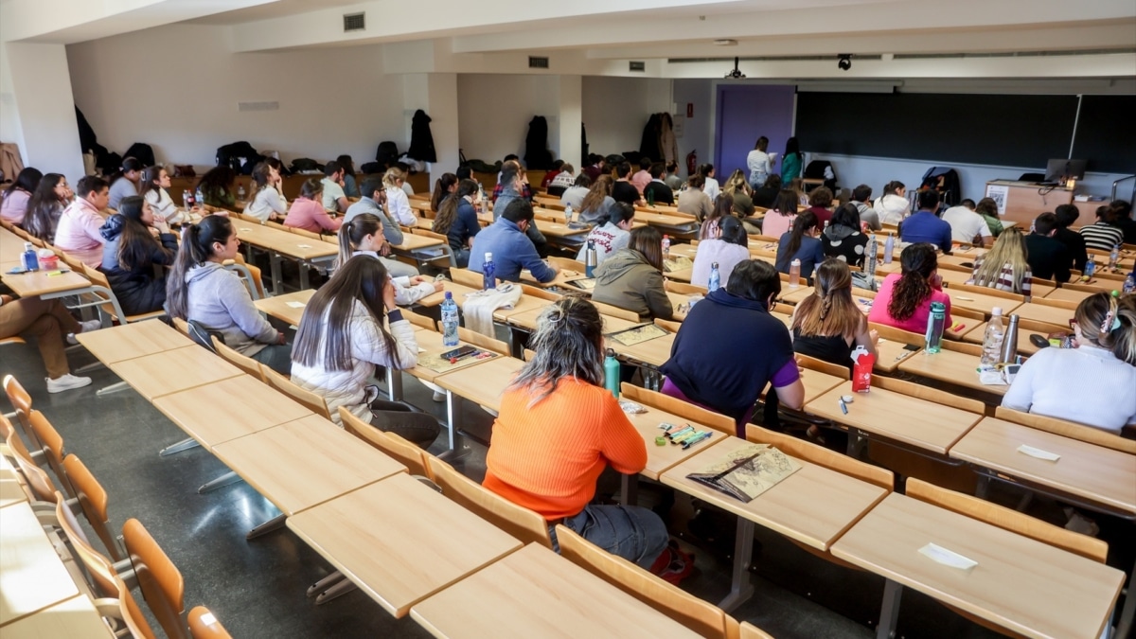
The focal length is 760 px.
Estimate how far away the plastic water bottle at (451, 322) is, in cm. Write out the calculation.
Edge pixels: (449, 291), (449, 347)
Actual size ≈ 32.4 cm
Size in the image = 347 − 291 = 56 px
Distance from the camera = focal length × actual size / size in the image = 760 × 32.4 / 56 = 439.7 cm
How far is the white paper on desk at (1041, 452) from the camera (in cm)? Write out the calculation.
Edge pixels: (1017, 447), (1059, 459)
Actual size ≈ 17.6 cm
Size in the image = √((1059 − 1017)² + (459 − 447)²) = 44 px
Distance from the camera = focal length × actual size / size in the image = 760 × 17.6 / 44 = 304.0 cm
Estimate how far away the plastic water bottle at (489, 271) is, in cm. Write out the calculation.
Edge pixels: (488, 252), (489, 289)
Actual size ≈ 27.4 cm
Size in the image = √((489 − 488)² + (289 − 252)²) = 37 px
Distance from the camera = focal length × actual size / size in the image = 760 × 27.4 / 37 = 562.8 cm
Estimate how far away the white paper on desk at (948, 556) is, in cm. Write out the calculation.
Edge pixels: (921, 547), (972, 568)
Actual size ≈ 17.2 cm
Size in the image = √((972 − 921)² + (568 − 547)²) = 55 px
Distance from the camera = focal length × actual size / size in the image = 760 × 17.2 / 55 = 237.7 cm
